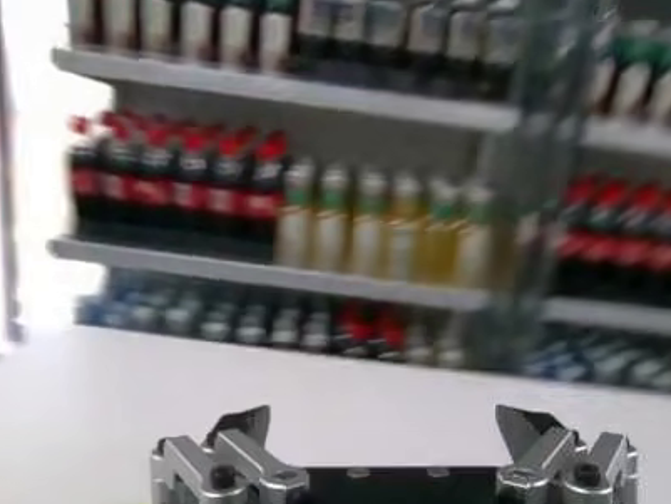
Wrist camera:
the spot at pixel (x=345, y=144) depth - 1385 millimetres.
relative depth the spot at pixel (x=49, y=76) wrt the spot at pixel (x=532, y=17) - 557 millimetres.
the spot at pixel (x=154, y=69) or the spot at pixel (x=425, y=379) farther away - The spot at pixel (x=154, y=69).
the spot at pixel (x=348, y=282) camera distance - 1101 millimetres.
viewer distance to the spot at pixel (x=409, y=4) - 1054 millimetres.
